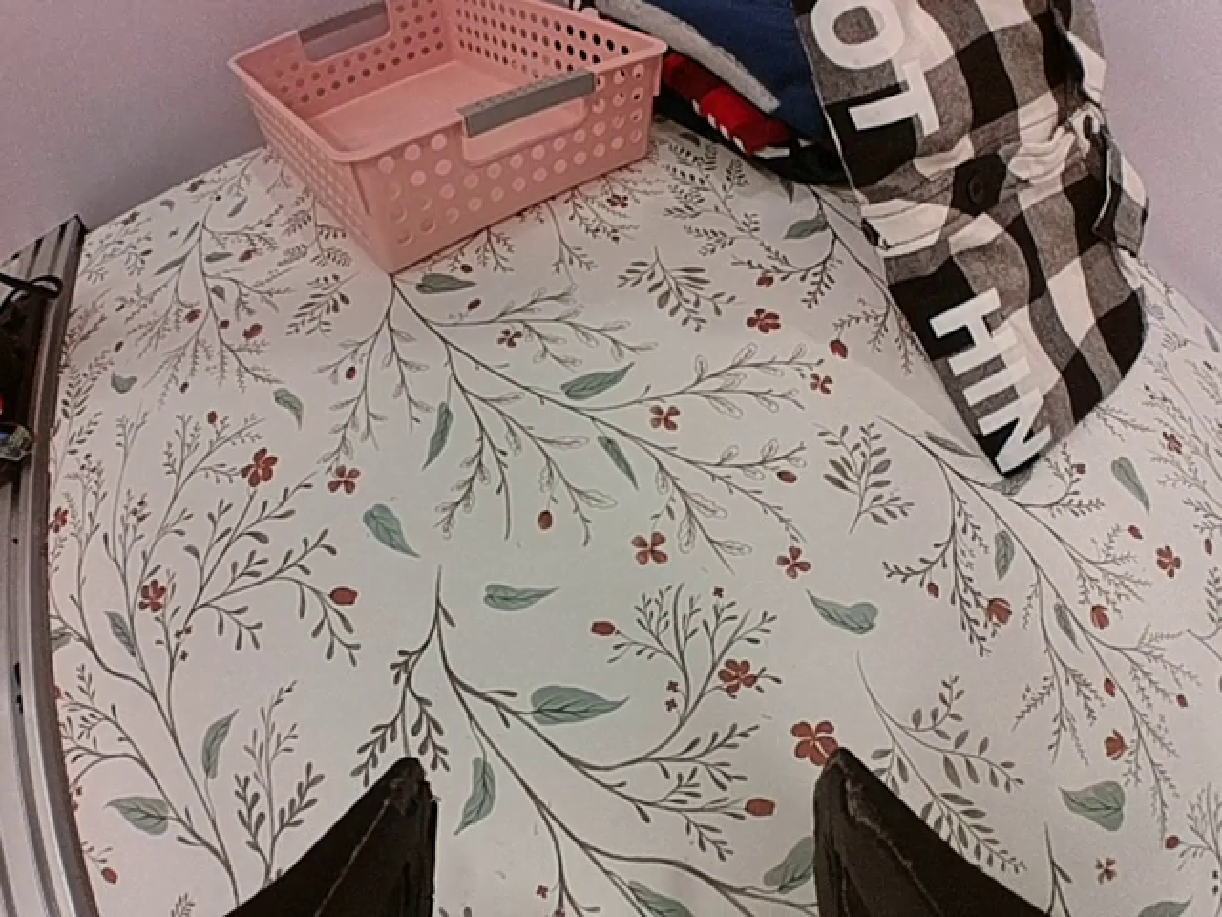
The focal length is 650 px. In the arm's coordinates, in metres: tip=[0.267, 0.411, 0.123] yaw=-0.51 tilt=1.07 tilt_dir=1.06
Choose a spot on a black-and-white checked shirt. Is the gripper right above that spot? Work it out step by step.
Black-and-white checked shirt: at (1003, 201)
Where the gripper would land: (628, 827)
Gap right in the picture ≈ 0.176 m
Gap up in the picture ≈ 0.218 m
Picture right, in the arm's axes = (cos(yaw), sin(yaw)) = (cos(-0.51), sin(-0.51)) = (0.873, -0.488)
Picture up, in the arm's axes = (-sin(yaw), cos(yaw)) = (0.488, 0.873)
Move = gap right * picture right + gap up * picture up = 0.176 * (0.873, -0.488) + 0.218 * (0.488, 0.873) = (0.260, 0.104) m
Target = tip + move = (0.267, 0.411) + (0.260, 0.104) = (0.527, 0.515) m
Distance to move = sqrt(0.260^2 + 0.104^2) = 0.280 m
Lined up (within 0.02 m)? 0.280 >= 0.02, so no
